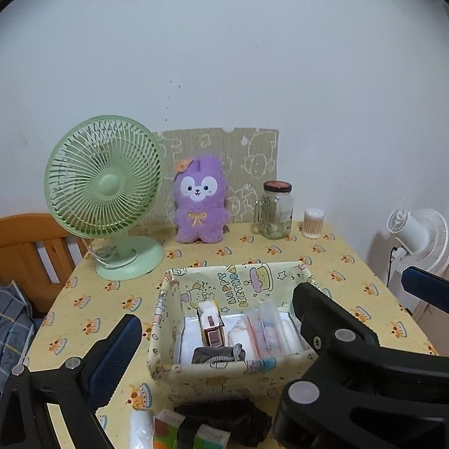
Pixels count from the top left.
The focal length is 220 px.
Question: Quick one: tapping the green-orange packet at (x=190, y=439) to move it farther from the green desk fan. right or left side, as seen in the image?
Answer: left

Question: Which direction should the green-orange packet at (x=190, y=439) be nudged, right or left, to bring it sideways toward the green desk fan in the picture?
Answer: left

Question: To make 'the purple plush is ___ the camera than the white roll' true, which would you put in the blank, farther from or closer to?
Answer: farther from

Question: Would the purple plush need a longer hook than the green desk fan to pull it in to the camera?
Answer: yes

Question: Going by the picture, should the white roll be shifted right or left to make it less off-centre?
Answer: right

